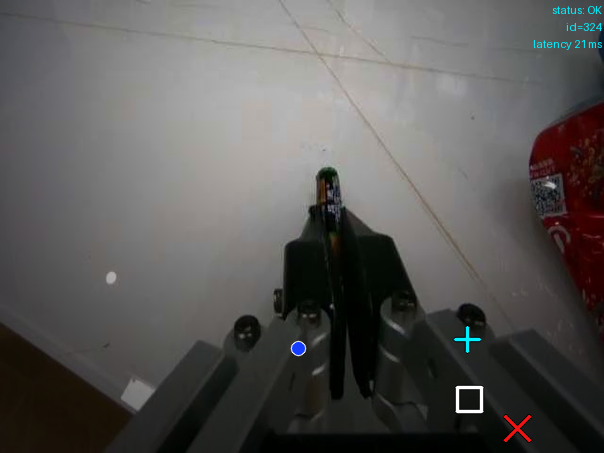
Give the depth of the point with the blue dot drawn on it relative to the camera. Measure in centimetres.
8 centimetres
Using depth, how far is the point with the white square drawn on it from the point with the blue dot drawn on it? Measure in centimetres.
4 centimetres
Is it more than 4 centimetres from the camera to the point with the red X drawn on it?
Yes
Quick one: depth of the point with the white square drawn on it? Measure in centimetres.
7 centimetres
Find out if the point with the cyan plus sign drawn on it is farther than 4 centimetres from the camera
Yes
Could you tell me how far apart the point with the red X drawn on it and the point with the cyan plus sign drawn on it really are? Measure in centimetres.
2 centimetres
